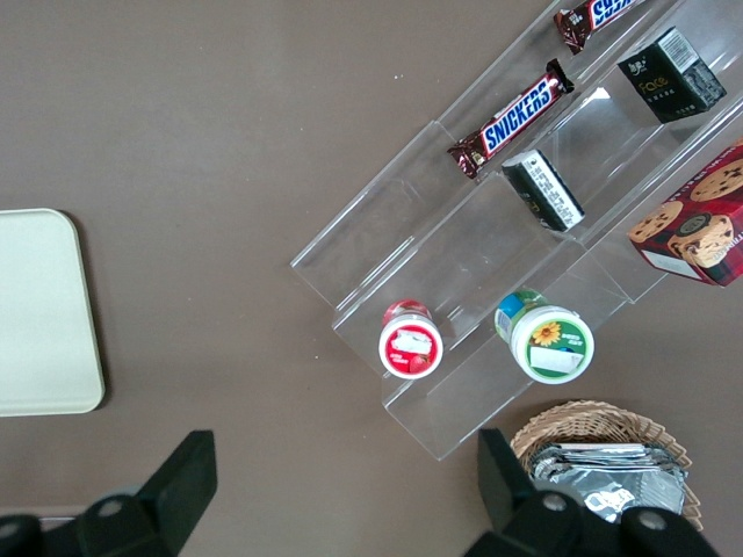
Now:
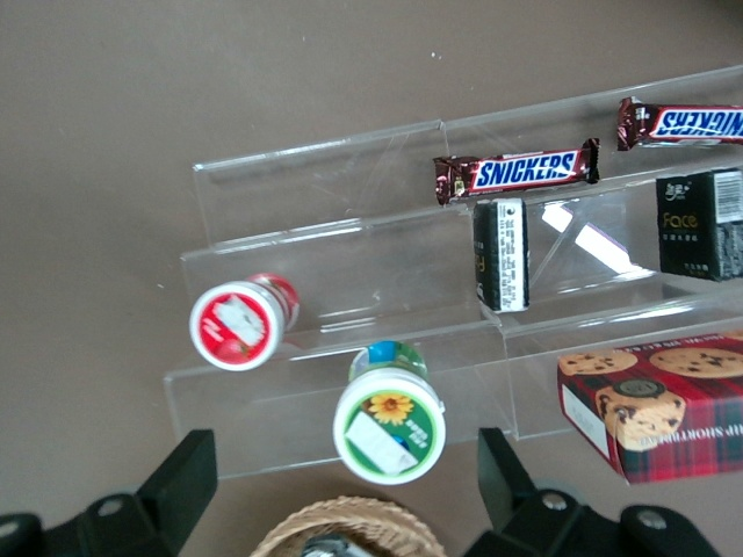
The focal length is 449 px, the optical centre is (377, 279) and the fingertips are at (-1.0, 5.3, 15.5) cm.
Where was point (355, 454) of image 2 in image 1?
[543, 373]
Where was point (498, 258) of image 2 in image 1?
[544, 196]
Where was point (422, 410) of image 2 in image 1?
[566, 323]
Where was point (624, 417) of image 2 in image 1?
[694, 250]
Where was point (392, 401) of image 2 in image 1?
[546, 329]
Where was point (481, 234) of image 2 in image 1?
[522, 188]
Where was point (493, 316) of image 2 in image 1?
[565, 234]
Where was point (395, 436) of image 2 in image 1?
[560, 348]
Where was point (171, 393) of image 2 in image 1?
[392, 414]
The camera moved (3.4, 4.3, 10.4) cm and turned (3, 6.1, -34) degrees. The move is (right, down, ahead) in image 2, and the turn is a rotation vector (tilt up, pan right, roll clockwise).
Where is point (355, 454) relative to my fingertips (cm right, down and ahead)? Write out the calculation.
In image 1: (543, 373)
Lens distortion: small
Without the rotation = (543, 373) rotated by (-3, -6.1, 34) degrees = (410, 457)
Shift in x = 410 − 355 = 55 px
Pixels from centre = 410 − 377 = 33 px
Depth = (focal length × move right − pixels from centre × move ahead) / shift = (449 × 3.4 − 33 × 10.4) / 55 = (1526.6 − 343.2) / 55 = 1183.4 / 55 = 21.5 cm
Right of the camera = (x − centre x) × depth / focal length = (355 − 377) × 21.5 / 449 = -1.1 cm
Down from the camera = (y − centre y) × depth / focal length = (454 − 279) × 21.5 / 449 = 8.4 cm
Offset = (right, down, depth) − fingertips = (-1.1, 8.4, 21.5) − (-1.0, 5.3, 15.5) = (-0.1, 3.1, 6.0) cm
Between the fingers? no
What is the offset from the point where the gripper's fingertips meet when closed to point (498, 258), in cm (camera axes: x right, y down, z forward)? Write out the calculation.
In image 1: (544, 196)
Lens distortion: small
Without the rotation = (544, 196) rotated by (-3, -6.1, 34) degrees = (504, 311)
Shift in y = 311 − 258 = 53 px
Pixels from centre = 311 − 279 = 32 px
Depth = (focal length × move down − pixels from centre × move ahead) / shift = (449 × 4.3 − 32 × 10.4) / 53 = (1930.7 − 332.8) / 53 = 1597.9 / 53 = 30.1 cm
Right of the camera = (x − centre x) × depth / focal length = (498 − 377) × 30.1 / 449 = 8.1 cm
Down from the camera = (y − centre y) × depth / focal length = (258 − 279) × 30.1 / 449 = -1.4 cm
Offset = (right, down, depth) − fingertips = (8.1, -1.4, 30.1) − (-1.0, 5.3, 15.5) = (9.1, -6.7, 14.6) cm
Between the fingers? no
